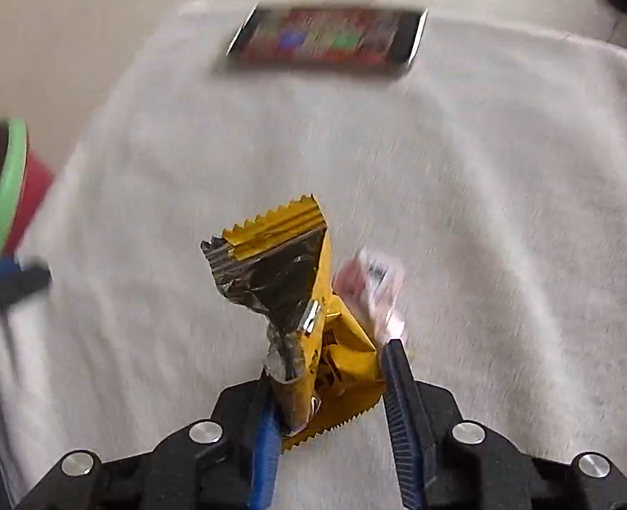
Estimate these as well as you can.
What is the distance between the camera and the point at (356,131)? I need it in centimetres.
Close to 27.2 cm.
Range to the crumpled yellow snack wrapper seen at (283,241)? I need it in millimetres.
Close to 85 mm.
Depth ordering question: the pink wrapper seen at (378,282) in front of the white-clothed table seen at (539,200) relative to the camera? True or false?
true
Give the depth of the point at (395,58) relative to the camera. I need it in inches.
Somewhere near 11.2 in.
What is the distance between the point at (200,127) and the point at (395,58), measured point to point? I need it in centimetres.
I get 15.7 cm.
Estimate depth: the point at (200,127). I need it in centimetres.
Estimated at 31.3 cm.
